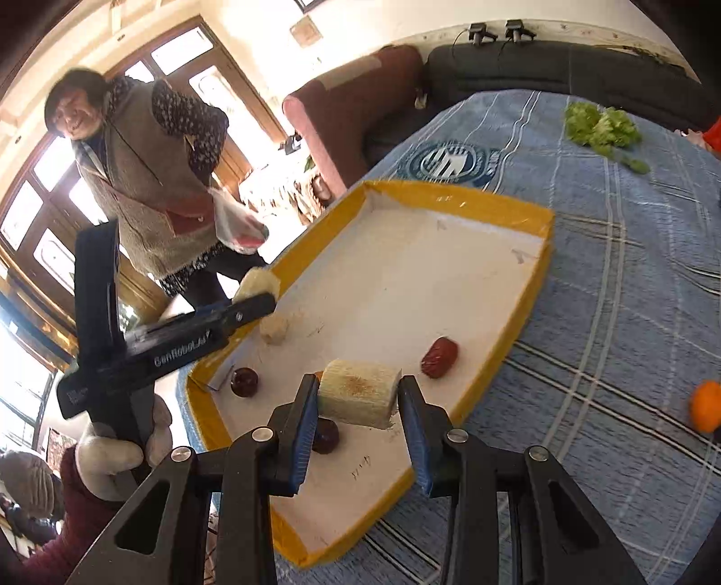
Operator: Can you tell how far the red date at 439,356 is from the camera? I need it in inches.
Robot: 7.0 in
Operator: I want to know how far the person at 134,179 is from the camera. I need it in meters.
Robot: 0.496 m
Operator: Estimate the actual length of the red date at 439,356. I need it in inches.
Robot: 1.2 in
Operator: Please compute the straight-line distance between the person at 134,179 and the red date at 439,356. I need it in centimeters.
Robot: 81.4 cm
